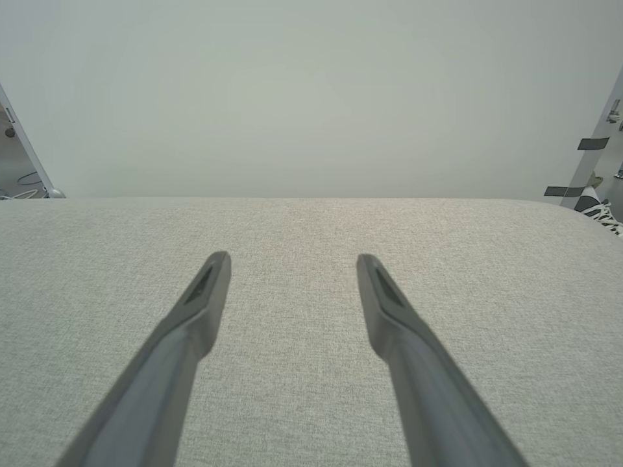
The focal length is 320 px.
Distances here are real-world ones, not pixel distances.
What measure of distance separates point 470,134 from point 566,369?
17.92 inches

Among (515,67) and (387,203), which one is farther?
(515,67)

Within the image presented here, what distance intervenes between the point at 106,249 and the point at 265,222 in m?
0.192

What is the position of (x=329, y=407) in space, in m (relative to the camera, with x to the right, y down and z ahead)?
(0.012, 0.116, 0.213)

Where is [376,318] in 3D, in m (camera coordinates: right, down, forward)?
(0.017, 0.023, 0.088)

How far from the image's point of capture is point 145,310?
27.6cm

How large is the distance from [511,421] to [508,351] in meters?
0.056

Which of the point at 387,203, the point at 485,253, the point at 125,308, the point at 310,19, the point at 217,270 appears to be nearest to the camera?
the point at 217,270

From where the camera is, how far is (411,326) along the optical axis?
0.080 metres

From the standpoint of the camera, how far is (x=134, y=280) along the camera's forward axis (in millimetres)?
307

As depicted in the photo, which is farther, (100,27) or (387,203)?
(100,27)

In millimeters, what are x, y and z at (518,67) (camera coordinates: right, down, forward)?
(328, -264, 523)

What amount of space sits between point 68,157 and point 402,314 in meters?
0.913

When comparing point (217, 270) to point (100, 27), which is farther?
point (100, 27)

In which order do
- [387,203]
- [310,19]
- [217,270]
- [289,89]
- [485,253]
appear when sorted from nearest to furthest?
[217,270], [485,253], [387,203], [310,19], [289,89]

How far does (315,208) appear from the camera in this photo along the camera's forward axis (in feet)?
1.456

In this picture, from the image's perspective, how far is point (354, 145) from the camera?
62.6 cm

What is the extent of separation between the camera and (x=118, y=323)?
0.263m

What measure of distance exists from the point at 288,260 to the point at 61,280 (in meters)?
0.240

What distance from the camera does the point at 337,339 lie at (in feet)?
0.838

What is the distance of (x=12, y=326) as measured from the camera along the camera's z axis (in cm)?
25.9

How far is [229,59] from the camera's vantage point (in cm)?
55.8
